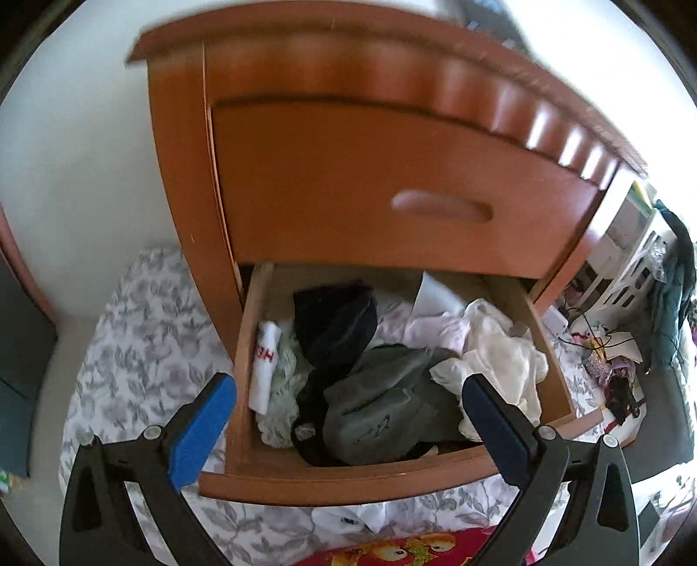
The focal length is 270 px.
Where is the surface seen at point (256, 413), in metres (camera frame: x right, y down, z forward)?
(-0.081, 0.102, 0.215)

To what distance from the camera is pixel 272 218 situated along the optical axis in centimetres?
20.7

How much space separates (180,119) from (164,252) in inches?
24.81

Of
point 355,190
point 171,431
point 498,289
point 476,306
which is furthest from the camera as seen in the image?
point 498,289

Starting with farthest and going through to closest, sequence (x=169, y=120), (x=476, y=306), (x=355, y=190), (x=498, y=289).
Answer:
(x=498, y=289) > (x=476, y=306) > (x=355, y=190) > (x=169, y=120)

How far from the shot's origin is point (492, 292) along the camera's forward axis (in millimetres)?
394

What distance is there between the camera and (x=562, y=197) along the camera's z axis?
0.192m

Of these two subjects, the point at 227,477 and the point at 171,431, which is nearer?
the point at 171,431

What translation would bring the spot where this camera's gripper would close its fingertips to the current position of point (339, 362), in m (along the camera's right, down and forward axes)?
(-0.006, 0.020, 0.097)

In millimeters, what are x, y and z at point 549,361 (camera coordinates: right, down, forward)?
(253, 78, 258)

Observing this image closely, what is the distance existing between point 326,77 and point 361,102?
2.9 cm

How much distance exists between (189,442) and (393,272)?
0.362m

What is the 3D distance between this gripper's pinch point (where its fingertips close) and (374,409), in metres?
0.080

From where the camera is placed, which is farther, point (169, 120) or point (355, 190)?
point (355, 190)

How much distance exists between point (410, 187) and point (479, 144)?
2.67 inches

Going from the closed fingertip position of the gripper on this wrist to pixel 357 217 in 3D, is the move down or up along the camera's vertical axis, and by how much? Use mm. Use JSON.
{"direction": "up", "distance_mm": 102}

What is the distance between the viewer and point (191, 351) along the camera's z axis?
451 millimetres

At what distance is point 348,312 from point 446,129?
0.552 ft

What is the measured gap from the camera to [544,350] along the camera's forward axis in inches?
10.60

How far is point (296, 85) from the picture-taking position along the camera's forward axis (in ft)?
0.410

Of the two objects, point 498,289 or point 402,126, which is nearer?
point 402,126

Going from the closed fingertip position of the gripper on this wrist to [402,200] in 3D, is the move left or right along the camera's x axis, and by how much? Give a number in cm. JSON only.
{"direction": "right", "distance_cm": 4.5}

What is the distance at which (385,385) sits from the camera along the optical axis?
0.200m

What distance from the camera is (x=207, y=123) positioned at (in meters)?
0.132

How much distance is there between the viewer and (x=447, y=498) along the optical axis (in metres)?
0.330

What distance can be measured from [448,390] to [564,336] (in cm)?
65.3

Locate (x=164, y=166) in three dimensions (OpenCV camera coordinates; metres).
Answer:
(-0.137, -0.099, 0.147)
